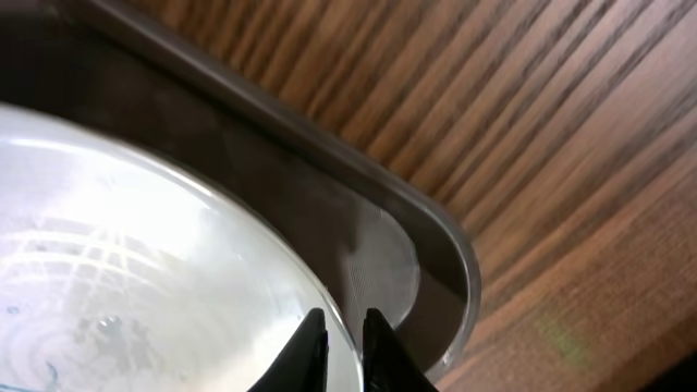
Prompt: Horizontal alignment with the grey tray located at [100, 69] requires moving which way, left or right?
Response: Left

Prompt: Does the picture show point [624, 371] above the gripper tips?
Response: No

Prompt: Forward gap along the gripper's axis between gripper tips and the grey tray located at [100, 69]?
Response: 19 mm

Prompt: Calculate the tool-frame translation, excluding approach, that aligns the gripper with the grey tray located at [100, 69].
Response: 60 mm left / 63 mm up

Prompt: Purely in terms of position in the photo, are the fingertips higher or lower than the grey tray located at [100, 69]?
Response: Lower

